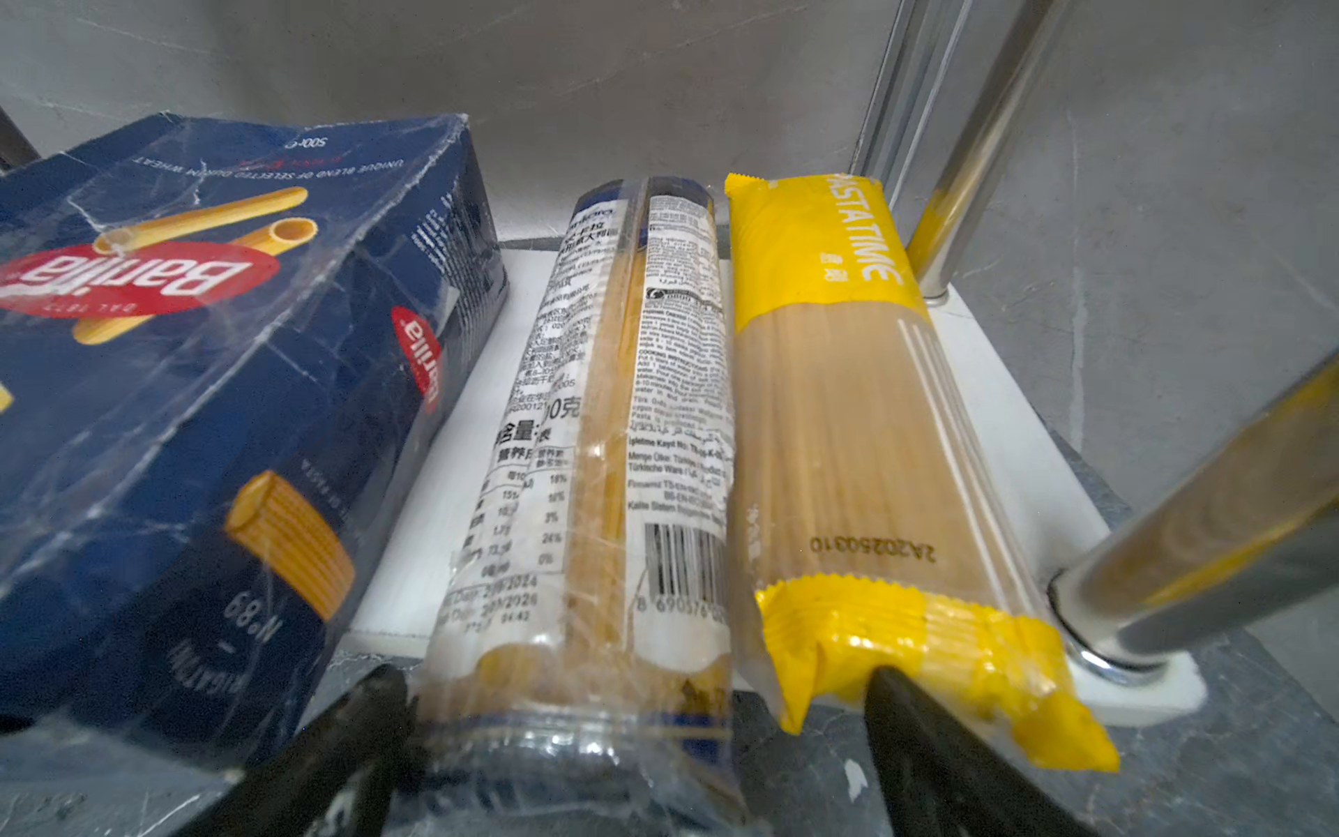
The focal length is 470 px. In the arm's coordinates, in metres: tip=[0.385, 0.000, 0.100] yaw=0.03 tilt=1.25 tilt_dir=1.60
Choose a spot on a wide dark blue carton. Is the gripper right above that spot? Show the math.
Wide dark blue carton: at (201, 376)
Where the gripper would land: (635, 685)
Error right in the picture ≈ -0.091 m
Error up in the picture ≈ 0.045 m
Picture right, in the arm's axes = (cos(yaw), sin(yaw)) = (cos(0.03), sin(0.03)) = (1.000, 0.030)
Picture up, in the arm's axes = (-sin(yaw), cos(yaw)) = (-0.030, 1.000)
Move = error right × picture right + error up × picture up = -0.091 × (1.000, 0.030) + 0.045 × (-0.030, 1.000) = (-0.092, 0.042) m
Goal = tip + move = (0.385, 0.000) + (-0.092, 0.042) = (0.293, 0.042) m
Length of the move = √((-0.092)² + 0.042²) = 0.101 m
Lined up (within 0.02 m)? 0.101 ≥ 0.02, so no
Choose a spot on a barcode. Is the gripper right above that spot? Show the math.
Barcode: at (684, 563)
Where the gripper would land: (635, 685)
Error right in the picture ≈ 0.011 m
Error up in the picture ≈ 0.023 m
Picture right, in the arm's axes = (cos(yaw), sin(yaw)) = (cos(0.03), sin(0.03)) = (1.000, 0.030)
Picture up, in the arm's axes = (-sin(yaw), cos(yaw)) = (-0.030, 1.000)
Move = error right × picture right + error up × picture up = 0.011 × (1.000, 0.030) + 0.023 × (-0.030, 1.000) = (0.010, 0.023) m
Goal = tip + move = (0.385, 0.000) + (0.010, 0.023) = (0.395, 0.023) m
Length of the move = √(0.010² + 0.023²) = 0.025 m
Lined up (within 0.02 m)? 0.025 ≥ 0.02, so no
